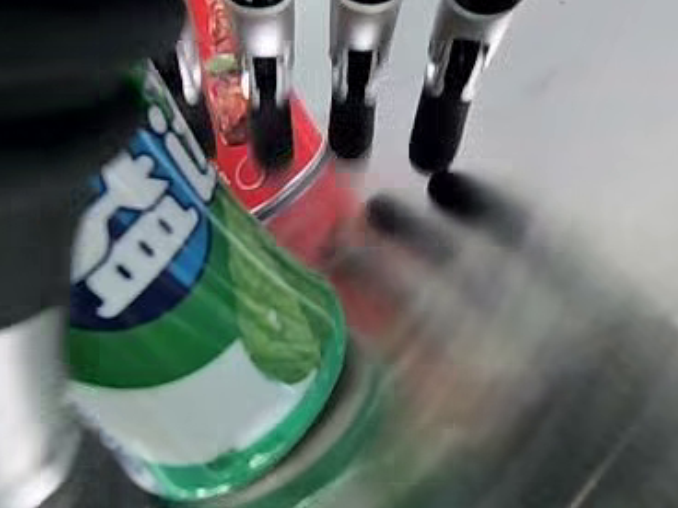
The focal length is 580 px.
[request] How far from the camera would you say the spot at pixel (562, 13) is (m)? Round it. Just the number.
[reply] 0.22
[request] Estimate the depth separation of the spot at pixel (516, 332) relative to the spot at pixel (24, 225). I need it in m. Round it. Just the number.
[reply] 0.09
[request] Is the spot at pixel (350, 365) more in the foreground than the spot at pixel (413, 496)? Reply YES or NO.
[reply] NO
[request] what depth is the spot at pixel (533, 464) at
I need it in m. Round it. Just the number.
[reply] 0.13
[request] What's the distance to the spot at pixel (303, 304) from the camera position (m)? Round it. Just the number.
[reply] 0.12
[request] What is the true 3D distance from the spot at pixel (24, 225) to the spot at pixel (562, 13) (m)? Round it. Just the number.
[reply] 0.21
